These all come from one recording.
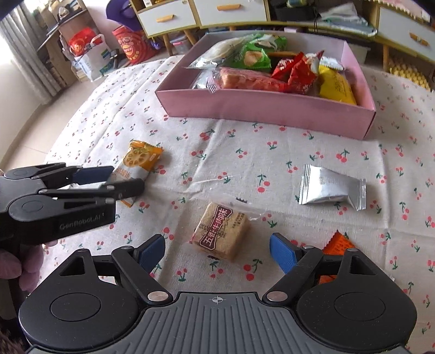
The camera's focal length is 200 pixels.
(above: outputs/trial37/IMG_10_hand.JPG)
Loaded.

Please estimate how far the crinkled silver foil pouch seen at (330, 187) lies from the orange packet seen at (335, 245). 4.8 centimetres
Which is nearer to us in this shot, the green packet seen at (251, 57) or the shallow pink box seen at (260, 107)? the shallow pink box
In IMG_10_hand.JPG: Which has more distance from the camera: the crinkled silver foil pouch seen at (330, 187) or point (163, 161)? point (163, 161)
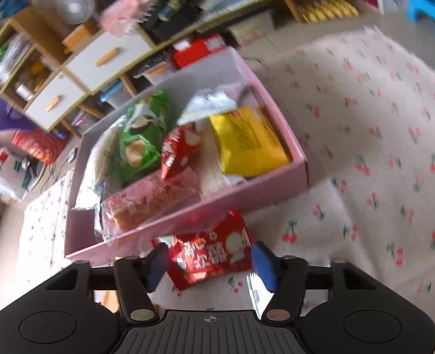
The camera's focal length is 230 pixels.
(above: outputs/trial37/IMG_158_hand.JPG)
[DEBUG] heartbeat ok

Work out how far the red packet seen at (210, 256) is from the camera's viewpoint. 16.8 centimetres
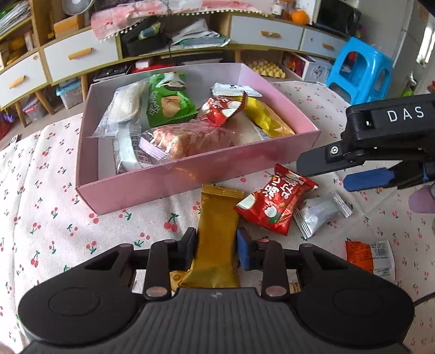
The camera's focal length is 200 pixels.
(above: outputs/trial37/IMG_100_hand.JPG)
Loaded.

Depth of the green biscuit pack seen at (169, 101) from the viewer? 21.2 centimetres
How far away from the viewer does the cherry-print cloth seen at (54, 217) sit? 15.8 centimetres
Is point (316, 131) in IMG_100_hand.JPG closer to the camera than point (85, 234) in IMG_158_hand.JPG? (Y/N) Y
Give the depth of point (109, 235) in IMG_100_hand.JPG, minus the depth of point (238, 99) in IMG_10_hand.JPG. -4.3 centimetres
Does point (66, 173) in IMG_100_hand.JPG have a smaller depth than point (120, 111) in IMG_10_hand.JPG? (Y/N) Y
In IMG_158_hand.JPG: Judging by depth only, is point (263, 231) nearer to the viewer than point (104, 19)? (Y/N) Y
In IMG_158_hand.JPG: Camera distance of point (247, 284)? 16.4 centimetres
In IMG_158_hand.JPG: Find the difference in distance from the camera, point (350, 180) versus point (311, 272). 8.9 centimetres
